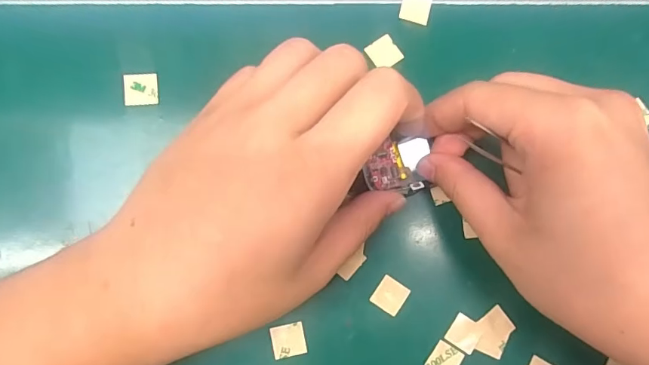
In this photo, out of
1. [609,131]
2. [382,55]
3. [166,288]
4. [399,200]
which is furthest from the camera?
[382,55]

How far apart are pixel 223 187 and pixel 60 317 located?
0.069m

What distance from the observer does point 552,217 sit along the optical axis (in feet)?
0.488

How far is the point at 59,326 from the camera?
0.161 m

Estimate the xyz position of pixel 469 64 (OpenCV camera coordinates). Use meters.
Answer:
(0.078, -0.063, 0.237)

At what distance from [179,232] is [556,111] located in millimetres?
135

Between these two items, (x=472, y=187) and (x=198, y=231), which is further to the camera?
(x=472, y=187)

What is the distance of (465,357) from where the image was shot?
0.213 metres

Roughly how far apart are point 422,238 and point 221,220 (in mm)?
106

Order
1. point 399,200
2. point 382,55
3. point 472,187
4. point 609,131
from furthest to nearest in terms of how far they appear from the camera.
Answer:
point 382,55 → point 399,200 → point 472,187 → point 609,131

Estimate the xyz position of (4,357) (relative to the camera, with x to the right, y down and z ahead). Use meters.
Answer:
(-0.104, 0.058, 0.161)

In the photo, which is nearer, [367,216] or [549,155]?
[549,155]

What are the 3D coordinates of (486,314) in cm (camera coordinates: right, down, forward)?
(8.1, 6.6, 21.6)

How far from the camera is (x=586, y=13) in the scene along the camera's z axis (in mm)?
238

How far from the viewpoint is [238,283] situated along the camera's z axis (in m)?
0.161

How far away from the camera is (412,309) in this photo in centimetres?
21.8

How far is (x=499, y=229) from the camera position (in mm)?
174

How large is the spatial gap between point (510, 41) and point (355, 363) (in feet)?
0.610

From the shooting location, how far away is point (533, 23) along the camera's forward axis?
0.237 m

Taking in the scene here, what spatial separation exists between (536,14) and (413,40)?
7.0 cm

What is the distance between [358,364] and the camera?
21.5 centimetres

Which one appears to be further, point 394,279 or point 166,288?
point 394,279

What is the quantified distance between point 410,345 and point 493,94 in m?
0.125
